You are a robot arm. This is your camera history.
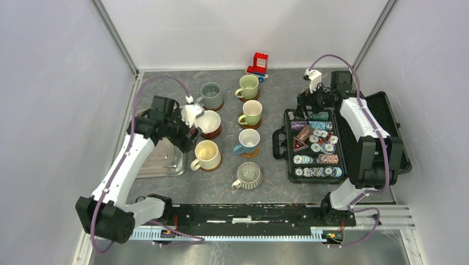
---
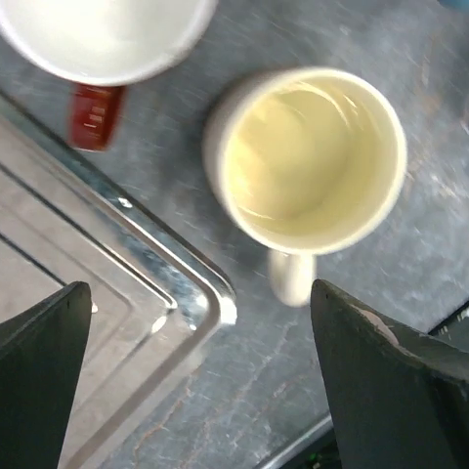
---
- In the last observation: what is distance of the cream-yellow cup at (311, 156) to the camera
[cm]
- Roughly 28.8cm.
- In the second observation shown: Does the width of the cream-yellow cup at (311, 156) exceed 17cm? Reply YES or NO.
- NO
